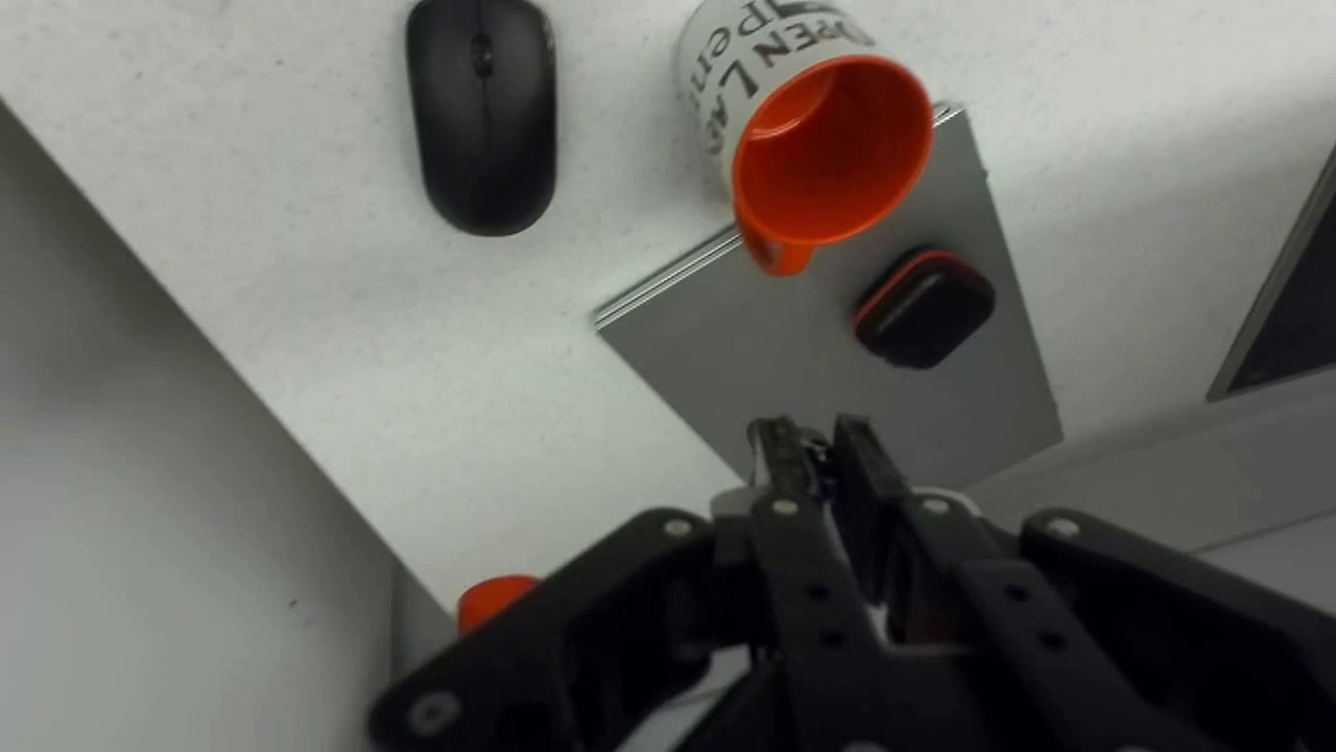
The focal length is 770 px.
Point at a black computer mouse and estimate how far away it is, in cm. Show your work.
Position in the image: (480, 40)
Opposite edges: (415, 118), (555, 118)
Apparent size = 555 - 415 = 140 px
Real size ~ 6.0 cm
Distance = focal length * real size / apparent size = 770 * 6.0 / 140 = 33.0 cm
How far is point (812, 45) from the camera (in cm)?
28.3
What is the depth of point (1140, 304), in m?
0.56
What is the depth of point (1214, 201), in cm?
50.2
